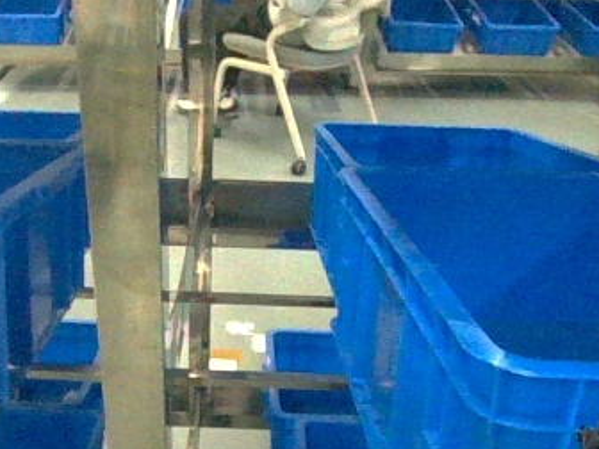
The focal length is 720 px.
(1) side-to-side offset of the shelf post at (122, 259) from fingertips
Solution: Left 63 mm
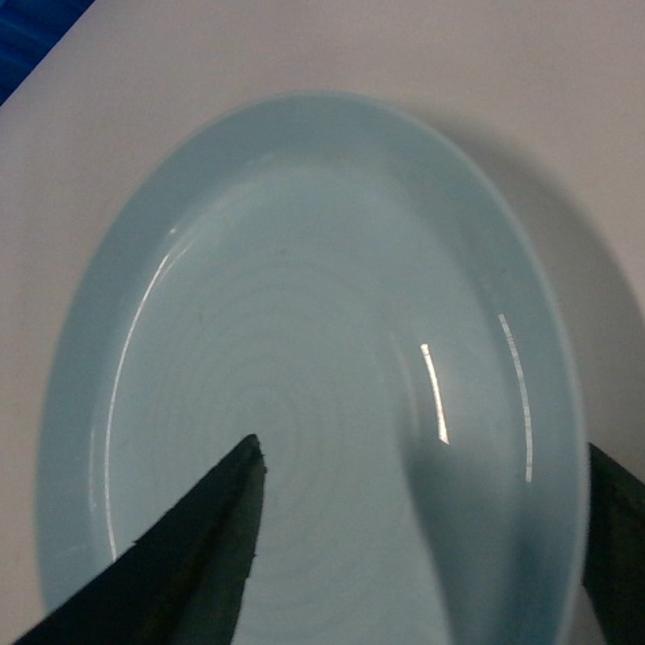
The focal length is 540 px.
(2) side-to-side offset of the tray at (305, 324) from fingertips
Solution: Left 26 mm
